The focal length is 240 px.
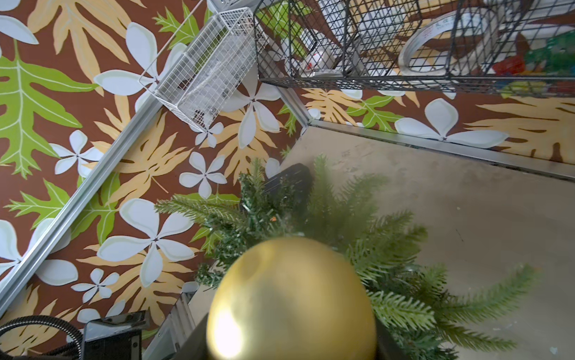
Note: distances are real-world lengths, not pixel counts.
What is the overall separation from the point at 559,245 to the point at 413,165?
25.2cm

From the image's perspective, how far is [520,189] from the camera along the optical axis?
39.8 centimetres

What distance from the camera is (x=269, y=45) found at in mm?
686

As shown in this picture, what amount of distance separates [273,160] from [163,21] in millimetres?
482

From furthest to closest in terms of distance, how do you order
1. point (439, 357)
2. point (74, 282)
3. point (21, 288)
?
point (74, 282) > point (21, 288) > point (439, 357)

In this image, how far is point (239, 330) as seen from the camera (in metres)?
0.068

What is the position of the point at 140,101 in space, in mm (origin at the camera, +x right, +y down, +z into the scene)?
(-365, -179, 593)

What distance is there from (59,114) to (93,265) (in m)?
0.364

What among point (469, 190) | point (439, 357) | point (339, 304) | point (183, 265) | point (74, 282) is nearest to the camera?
point (339, 304)

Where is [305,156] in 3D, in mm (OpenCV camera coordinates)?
(60, -71, 780)

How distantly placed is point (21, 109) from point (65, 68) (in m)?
0.112

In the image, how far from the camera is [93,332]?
0.263 metres

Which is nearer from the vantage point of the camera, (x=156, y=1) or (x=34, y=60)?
(x=34, y=60)

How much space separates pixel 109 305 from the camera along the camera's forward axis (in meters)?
0.671

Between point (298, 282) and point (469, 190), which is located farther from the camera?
point (469, 190)

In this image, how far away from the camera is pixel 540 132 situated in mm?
386

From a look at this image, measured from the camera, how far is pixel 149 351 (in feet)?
2.465

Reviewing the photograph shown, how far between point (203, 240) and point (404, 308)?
0.759 meters

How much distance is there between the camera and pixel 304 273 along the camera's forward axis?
75 mm

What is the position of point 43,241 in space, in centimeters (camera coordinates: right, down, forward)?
(-54.7, 12.9, 52.0)

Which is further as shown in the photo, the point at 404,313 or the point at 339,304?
the point at 404,313

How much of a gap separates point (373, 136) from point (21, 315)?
3.233ft

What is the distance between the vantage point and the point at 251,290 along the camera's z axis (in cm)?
7.3
